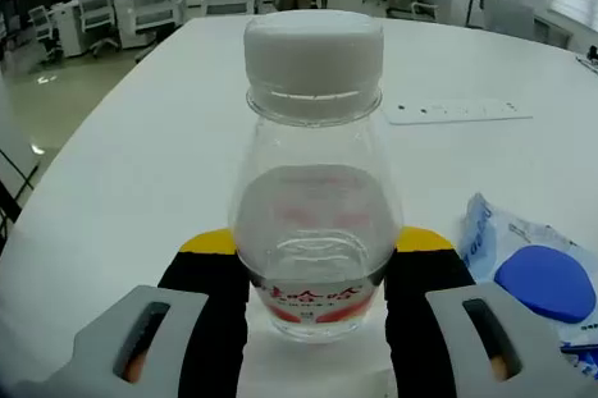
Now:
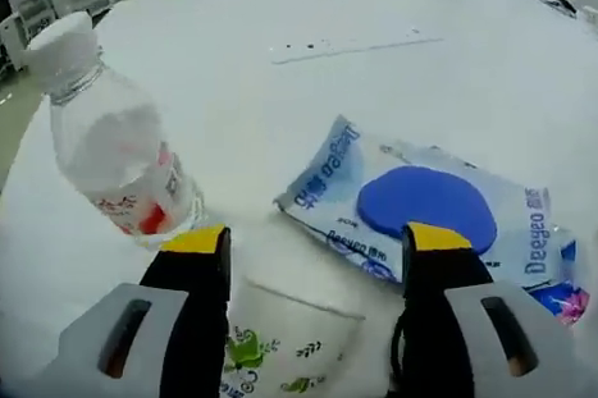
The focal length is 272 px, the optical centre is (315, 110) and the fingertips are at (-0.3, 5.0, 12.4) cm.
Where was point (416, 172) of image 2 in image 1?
[538, 251]
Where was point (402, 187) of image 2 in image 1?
[528, 265]
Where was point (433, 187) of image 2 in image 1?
[550, 265]
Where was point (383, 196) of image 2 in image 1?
[517, 273]
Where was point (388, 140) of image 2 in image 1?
[512, 218]
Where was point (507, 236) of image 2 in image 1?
out of view
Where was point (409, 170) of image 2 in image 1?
[532, 250]
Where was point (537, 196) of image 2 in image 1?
out of view
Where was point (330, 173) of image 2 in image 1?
[475, 251]
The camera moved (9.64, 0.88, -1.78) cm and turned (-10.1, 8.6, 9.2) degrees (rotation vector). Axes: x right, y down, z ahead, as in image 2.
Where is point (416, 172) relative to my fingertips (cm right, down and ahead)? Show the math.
Match in image 1: (538, 251)
Lens distortion: too large to triangulate
Estimated depth ≈ 21.1 cm
Right of the camera ≈ 8.5 cm
Down from the camera ≈ 5.2 cm
Offset = (right, down, depth) - fingertips = (8.5, 5.2, 21.1) - (-0.3, 5.0, 12.4) = (8.8, 0.2, 8.7) cm
Would closing now pinch that exact spot? no
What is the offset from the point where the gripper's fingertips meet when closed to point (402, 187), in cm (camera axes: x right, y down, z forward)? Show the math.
Match in image 1: (528, 265)
Lens distortion: too large to triangulate
Estimated depth ≈ 19.9 cm
Right of the camera ≈ 6.8 cm
Down from the camera ≈ 6.1 cm
Offset = (right, down, depth) - fingertips = (6.8, 6.1, 19.9) - (-0.3, 5.0, 12.4) = (7.1, 1.1, 7.5) cm
Would closing now pinch that exact spot? no
